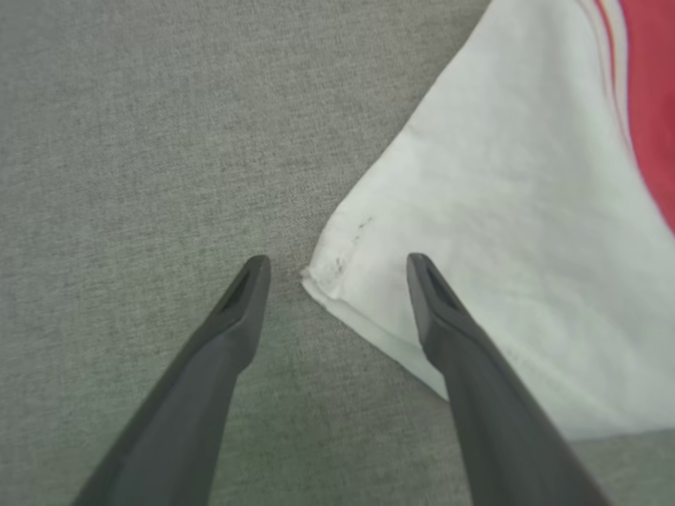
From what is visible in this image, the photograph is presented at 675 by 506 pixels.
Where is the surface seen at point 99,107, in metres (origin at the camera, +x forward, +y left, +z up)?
(0.115, 0.084, 0.052)

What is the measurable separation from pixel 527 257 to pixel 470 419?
0.202 ft

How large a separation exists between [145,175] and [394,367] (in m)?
0.10

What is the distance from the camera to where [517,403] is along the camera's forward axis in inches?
2.51

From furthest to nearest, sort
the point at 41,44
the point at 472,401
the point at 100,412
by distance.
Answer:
1. the point at 41,44
2. the point at 100,412
3. the point at 472,401

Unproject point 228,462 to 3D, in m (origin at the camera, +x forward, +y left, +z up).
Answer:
(0.099, 0.032, -0.061)

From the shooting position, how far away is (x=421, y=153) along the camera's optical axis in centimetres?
11.4

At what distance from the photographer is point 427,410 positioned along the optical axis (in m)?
0.10

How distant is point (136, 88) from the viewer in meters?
0.12

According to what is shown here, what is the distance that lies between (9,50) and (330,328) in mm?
162

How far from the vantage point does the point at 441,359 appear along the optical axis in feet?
0.27

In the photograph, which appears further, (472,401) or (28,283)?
(28,283)

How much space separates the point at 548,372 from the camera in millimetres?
104

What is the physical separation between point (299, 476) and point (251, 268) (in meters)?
0.06

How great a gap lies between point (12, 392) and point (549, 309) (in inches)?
6.59

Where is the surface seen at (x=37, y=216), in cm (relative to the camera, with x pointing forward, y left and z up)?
(10.8, 10.0, 1.2)

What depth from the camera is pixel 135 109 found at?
11.5 cm

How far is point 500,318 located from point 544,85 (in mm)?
81

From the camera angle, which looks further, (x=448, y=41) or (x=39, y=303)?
(x=448, y=41)

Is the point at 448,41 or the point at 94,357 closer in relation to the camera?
the point at 94,357

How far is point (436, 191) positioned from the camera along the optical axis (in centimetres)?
11.3

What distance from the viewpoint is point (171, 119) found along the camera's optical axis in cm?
11.4

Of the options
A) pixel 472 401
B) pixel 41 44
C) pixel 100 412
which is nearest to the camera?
pixel 472 401
